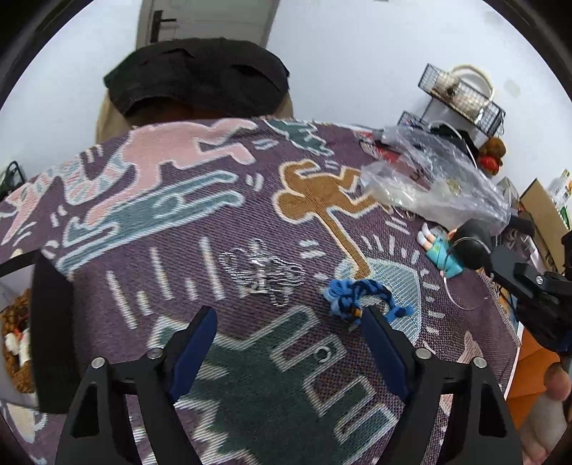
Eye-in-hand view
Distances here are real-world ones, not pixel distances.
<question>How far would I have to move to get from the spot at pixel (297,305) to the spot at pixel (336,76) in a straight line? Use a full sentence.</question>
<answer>The estimated distance from the spot at pixel (336,76) to the spot at pixel (297,305) is 1102 millimetres.</answer>
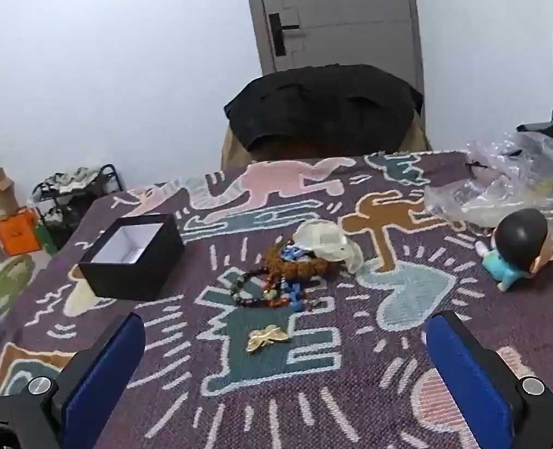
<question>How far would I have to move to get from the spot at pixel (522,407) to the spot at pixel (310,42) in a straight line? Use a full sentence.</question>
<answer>The estimated distance from the spot at pixel (310,42) to the spot at pixel (522,407) is 1847 millimetres.</answer>
